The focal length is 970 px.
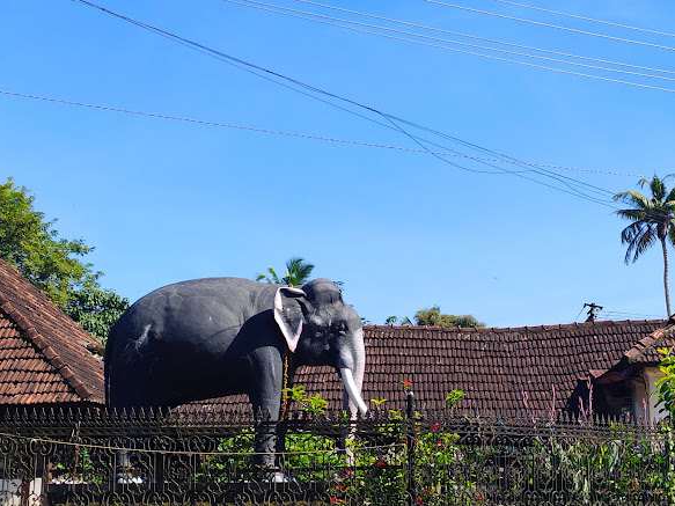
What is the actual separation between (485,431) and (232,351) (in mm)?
2598

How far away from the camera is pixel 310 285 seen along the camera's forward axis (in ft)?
34.0

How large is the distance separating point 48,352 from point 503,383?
9506 millimetres

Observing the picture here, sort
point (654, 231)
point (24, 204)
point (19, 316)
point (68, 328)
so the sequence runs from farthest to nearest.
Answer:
1. point (654, 231)
2. point (24, 204)
3. point (68, 328)
4. point (19, 316)

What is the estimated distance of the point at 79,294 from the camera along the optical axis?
28293 millimetres

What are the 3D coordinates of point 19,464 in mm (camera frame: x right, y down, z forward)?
(-2995, 1993, 9085)

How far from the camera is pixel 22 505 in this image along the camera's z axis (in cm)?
888

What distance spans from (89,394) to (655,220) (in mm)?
31427

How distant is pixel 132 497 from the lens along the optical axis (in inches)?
352

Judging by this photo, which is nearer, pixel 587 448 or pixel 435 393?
pixel 587 448

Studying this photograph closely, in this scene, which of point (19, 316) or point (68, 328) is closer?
point (19, 316)

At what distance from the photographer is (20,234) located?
1107 inches

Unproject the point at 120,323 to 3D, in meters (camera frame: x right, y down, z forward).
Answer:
(-2.25, 0.73, 10.05)

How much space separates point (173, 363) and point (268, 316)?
3.47 ft

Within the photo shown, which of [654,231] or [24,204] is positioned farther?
[654,231]

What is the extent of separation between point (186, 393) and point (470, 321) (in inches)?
1359

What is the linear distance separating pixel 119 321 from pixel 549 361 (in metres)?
12.6

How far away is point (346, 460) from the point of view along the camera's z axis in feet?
29.4

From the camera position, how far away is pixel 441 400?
62.6ft

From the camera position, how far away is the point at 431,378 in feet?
64.9

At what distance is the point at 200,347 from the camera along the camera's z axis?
9.69m

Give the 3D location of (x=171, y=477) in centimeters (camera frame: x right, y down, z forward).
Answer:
(-153, 207, 894)

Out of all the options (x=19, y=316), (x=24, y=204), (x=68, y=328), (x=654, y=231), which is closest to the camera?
(x=19, y=316)
